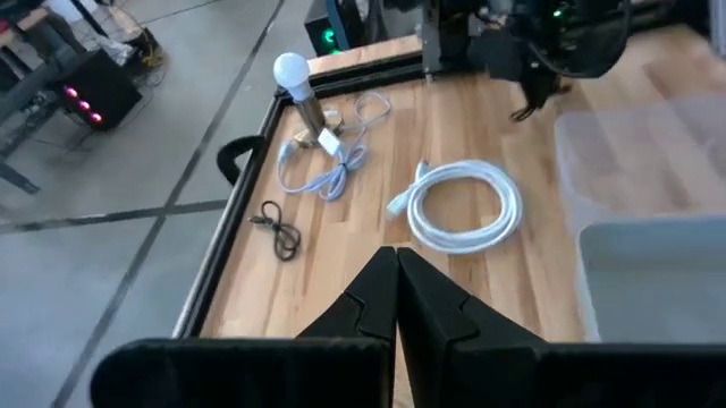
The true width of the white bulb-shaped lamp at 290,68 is 5.6 cm.
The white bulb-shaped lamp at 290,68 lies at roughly 59.4 cm from the camera.
